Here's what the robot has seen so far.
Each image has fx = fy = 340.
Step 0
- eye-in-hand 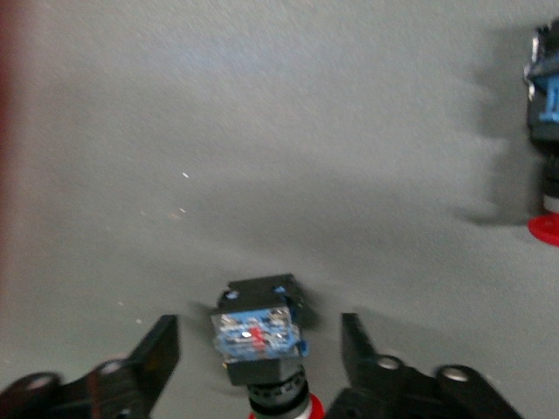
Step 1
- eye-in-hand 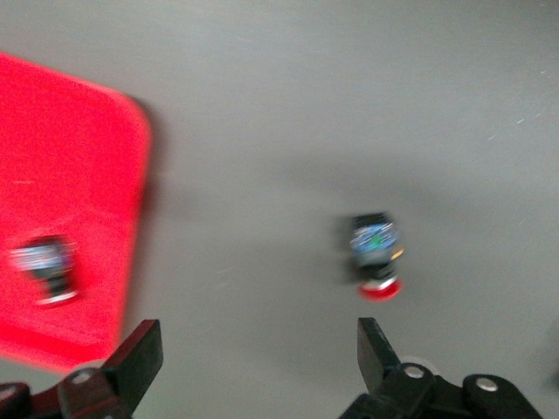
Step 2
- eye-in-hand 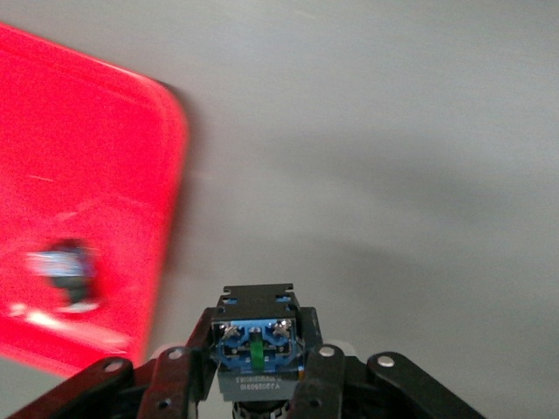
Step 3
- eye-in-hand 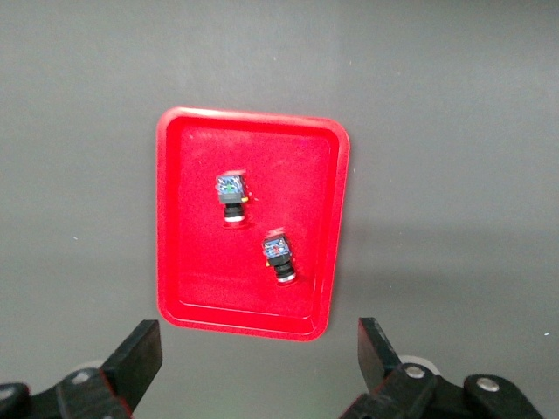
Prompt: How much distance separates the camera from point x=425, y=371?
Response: approximately 0.105 meters

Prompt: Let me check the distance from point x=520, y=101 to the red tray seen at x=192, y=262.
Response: approximately 0.519 meters

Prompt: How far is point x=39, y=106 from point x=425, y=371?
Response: approximately 0.602 meters

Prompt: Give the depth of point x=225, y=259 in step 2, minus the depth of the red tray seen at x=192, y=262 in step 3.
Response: -0.230 meters

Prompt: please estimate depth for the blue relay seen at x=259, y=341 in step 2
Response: approximately 0.130 meters

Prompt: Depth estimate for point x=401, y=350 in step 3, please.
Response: approximately 0.543 meters

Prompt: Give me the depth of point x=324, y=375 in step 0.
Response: approximately 0.178 meters

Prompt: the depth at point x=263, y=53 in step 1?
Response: approximately 0.285 meters

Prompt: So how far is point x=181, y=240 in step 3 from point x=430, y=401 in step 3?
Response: approximately 0.477 meters

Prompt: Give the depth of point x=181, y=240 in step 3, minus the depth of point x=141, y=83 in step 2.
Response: 0.279 meters

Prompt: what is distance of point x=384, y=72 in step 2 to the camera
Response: approximately 0.228 meters

